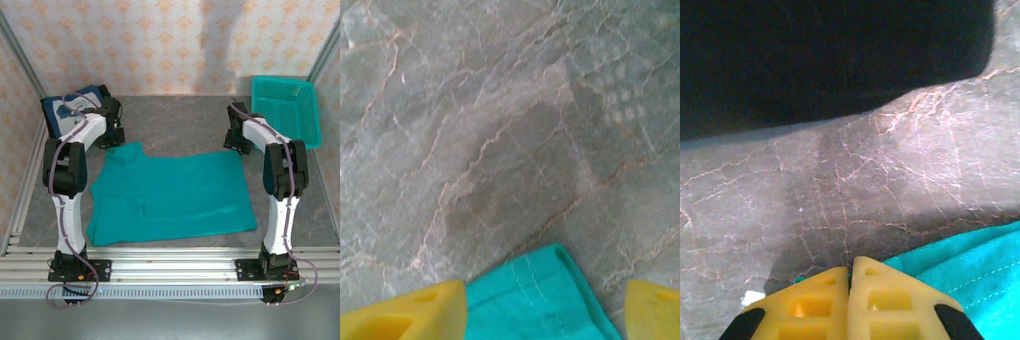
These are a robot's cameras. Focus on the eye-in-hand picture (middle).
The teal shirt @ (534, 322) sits 3 cm from the gripper's fingertips.
